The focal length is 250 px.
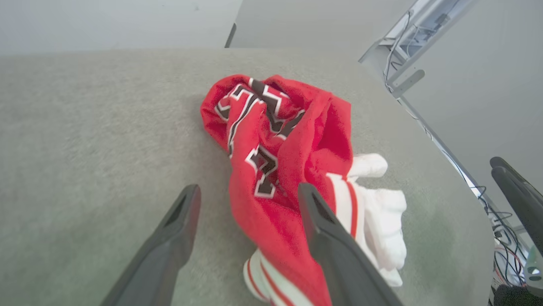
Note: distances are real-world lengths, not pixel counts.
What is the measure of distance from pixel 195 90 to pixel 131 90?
6.5 cm

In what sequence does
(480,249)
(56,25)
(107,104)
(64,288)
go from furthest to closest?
(480,249)
(56,25)
(107,104)
(64,288)

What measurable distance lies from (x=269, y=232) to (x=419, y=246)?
9.99 inches

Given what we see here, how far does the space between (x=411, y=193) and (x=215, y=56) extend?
333mm

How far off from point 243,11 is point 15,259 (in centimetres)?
49.7

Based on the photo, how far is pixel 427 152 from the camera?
1.582ft

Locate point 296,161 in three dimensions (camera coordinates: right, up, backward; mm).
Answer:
(16, -5, -161)

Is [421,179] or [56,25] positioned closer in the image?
[56,25]

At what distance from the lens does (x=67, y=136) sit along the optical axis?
17.1 cm

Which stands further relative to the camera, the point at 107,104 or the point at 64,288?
the point at 107,104

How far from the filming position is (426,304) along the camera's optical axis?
0.881 ft

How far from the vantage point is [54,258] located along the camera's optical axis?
0.424 feet

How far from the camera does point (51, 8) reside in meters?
0.27

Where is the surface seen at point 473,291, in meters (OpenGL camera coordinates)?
(0.264, -0.181, -0.329)

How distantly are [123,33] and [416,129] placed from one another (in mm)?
564

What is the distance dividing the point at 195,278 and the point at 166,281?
0.355 ft

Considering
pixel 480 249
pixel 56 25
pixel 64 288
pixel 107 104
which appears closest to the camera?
pixel 64 288

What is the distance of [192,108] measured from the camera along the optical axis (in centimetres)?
24.6

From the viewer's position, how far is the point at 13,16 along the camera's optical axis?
24.8cm

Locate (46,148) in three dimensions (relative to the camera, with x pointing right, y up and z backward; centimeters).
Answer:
(-15.9, 0.3, -15.9)

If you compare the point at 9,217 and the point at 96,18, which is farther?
the point at 96,18

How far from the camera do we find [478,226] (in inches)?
16.64

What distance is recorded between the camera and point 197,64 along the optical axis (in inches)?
11.62
